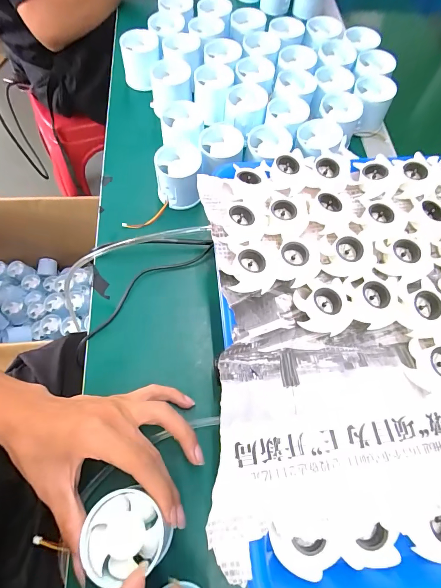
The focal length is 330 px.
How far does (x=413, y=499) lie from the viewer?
0.201 m

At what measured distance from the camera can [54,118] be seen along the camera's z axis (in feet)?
2.678

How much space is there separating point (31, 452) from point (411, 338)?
11.42 inches

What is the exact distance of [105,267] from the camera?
363mm

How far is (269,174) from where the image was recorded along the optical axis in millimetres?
298

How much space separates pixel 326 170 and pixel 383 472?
0.245 metres

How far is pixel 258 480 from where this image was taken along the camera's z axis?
0.658 feet

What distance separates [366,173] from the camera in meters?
0.305

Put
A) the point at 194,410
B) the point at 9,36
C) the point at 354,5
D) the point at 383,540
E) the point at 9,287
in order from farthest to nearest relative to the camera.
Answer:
1. the point at 9,287
2. the point at 354,5
3. the point at 9,36
4. the point at 194,410
5. the point at 383,540

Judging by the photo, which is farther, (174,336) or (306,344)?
(174,336)

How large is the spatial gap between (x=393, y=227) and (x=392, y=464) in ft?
0.585

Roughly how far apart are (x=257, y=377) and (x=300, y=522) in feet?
0.283

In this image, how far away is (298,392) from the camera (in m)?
0.227

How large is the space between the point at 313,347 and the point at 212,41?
0.444 metres

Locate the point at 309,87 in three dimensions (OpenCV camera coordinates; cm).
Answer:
(11.7, -27.3, 43.5)

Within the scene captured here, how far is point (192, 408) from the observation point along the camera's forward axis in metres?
0.302

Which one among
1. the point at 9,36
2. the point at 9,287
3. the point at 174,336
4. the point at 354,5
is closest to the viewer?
the point at 174,336

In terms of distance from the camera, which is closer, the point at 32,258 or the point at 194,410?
the point at 194,410

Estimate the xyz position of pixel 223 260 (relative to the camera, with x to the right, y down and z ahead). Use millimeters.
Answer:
(2, -26, 262)

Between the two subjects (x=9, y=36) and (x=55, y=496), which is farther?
(x=9, y=36)

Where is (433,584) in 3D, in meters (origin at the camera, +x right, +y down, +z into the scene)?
(0.122, 0.166, 0.188)

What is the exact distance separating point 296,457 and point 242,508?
0.045 metres

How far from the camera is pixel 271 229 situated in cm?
27.8
